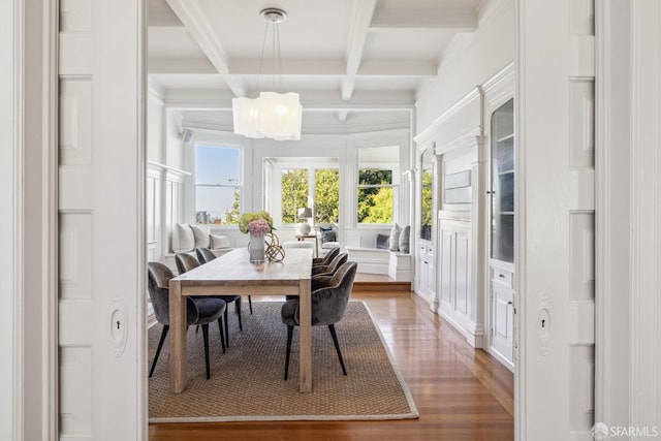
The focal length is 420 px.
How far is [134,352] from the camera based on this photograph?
1.34 metres

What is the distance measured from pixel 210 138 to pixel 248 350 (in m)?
4.93

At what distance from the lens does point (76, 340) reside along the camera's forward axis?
1.35m

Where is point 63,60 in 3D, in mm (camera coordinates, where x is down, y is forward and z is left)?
(-509, 1327, 849)

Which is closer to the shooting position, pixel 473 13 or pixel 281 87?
pixel 473 13

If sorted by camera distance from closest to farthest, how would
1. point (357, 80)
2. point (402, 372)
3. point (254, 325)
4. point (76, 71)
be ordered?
point (76, 71)
point (402, 372)
point (254, 325)
point (357, 80)

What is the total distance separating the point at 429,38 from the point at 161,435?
4362 millimetres

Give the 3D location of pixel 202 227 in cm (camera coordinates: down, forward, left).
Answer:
(12, 714, 218)

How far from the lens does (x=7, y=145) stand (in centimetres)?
124

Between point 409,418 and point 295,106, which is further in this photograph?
point 295,106

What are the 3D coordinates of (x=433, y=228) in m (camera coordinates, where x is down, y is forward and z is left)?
(0.11, 5.39, -1.33)

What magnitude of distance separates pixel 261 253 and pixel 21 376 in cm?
257

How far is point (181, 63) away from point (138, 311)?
4.62m

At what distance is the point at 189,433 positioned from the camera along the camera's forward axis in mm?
2324

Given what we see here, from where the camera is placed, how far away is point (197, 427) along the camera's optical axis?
7.85 ft

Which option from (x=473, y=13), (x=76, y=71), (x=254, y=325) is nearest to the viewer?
(x=76, y=71)

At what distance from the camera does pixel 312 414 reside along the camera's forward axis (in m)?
2.52

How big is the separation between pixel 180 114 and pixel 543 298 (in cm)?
693

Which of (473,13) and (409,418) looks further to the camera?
(473,13)

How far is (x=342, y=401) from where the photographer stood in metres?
2.69

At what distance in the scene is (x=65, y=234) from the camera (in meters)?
1.35

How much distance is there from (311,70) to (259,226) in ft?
8.14

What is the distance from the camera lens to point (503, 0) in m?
3.27
